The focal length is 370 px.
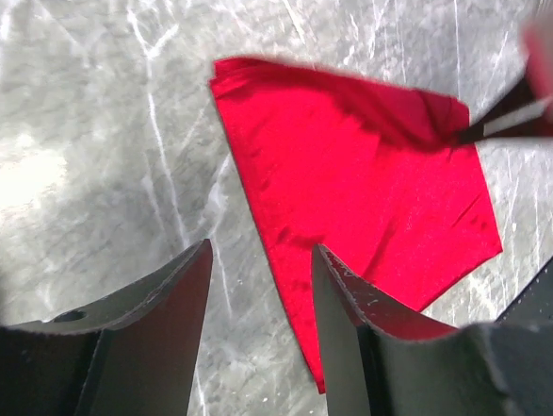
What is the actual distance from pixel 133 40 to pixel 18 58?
0.060m

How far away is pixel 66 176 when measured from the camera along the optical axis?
0.200 metres

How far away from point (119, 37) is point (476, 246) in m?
0.358

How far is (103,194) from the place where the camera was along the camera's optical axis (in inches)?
8.24

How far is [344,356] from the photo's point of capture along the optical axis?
0.260ft

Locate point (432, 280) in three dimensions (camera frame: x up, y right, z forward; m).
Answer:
(-0.067, 0.144, 0.340)

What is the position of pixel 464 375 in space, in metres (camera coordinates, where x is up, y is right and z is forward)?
(-0.016, 0.019, 0.036)

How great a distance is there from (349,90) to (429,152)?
9.8 cm

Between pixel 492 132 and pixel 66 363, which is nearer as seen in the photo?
pixel 66 363

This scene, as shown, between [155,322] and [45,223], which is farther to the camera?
[45,223]

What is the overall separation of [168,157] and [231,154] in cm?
4.2

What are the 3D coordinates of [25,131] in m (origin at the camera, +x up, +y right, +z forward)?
(0.040, -0.132, 0.191)

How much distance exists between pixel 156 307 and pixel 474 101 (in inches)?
15.06

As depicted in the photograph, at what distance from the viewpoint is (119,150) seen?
21.3 centimetres

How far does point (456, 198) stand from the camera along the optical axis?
352 mm

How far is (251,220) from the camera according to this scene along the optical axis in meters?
0.254

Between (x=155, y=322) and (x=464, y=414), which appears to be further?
(x=155, y=322)

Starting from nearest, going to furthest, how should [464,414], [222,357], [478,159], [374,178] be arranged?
[464,414]
[222,357]
[374,178]
[478,159]

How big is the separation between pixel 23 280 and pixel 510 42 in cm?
48.4

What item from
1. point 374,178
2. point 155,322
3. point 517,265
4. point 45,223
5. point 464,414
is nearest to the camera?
point 464,414

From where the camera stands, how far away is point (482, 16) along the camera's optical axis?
1.208 ft

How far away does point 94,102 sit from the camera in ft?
0.676

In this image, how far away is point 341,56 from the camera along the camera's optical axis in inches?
11.27
